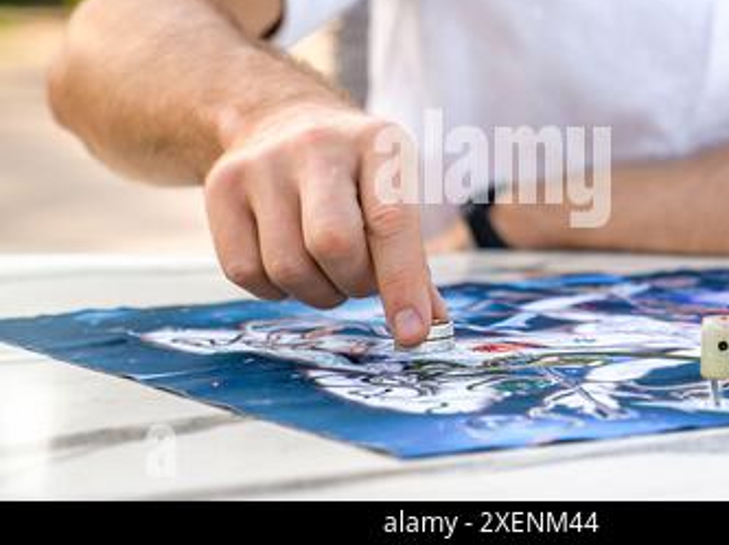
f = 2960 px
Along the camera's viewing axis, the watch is 142 centimetres out.
